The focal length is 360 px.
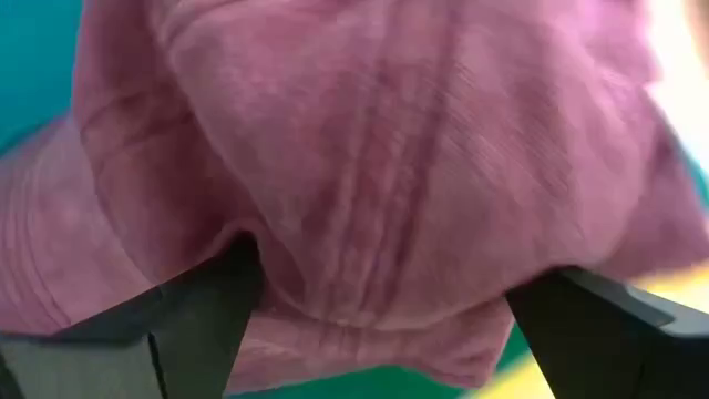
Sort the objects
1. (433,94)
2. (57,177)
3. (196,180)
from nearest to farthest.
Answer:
(433,94)
(196,180)
(57,177)

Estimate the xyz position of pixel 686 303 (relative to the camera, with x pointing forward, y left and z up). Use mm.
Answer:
(181, -169, -53)

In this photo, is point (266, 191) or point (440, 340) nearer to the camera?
point (266, 191)

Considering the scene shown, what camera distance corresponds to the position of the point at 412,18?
3.17 inches

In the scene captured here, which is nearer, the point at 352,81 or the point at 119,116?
the point at 352,81

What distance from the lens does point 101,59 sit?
0.097 meters

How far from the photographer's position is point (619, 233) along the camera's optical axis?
0.089 metres

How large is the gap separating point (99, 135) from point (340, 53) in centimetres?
7.5

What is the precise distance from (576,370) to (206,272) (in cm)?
8.3

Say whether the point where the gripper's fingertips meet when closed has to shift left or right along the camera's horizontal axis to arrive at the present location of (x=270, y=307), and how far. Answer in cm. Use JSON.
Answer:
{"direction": "left", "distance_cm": 3.4}

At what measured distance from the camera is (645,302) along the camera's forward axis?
6.8cm

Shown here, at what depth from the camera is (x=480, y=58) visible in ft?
0.261

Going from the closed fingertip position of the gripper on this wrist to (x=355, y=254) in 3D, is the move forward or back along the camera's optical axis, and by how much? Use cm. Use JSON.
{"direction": "back", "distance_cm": 2.7}

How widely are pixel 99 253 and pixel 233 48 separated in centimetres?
9.3

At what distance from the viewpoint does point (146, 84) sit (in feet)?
0.322

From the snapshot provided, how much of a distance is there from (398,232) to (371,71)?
0.036 m

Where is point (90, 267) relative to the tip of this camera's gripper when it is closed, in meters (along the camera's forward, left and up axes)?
(0.017, 0.104, -0.006)

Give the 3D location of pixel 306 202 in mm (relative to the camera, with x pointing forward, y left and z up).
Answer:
(81, 10, -1)

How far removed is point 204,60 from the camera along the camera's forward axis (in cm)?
8.2

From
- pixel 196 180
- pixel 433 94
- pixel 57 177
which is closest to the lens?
pixel 433 94

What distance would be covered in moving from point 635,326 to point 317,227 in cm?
6.3

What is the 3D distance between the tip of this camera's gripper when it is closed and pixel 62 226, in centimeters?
11.8

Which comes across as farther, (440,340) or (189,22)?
(440,340)

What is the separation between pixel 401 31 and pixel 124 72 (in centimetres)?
7.5

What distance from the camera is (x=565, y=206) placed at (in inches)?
3.16

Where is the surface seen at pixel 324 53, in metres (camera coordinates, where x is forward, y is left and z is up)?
(0.081, 0.006, 0.033)

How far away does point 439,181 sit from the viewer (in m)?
0.079
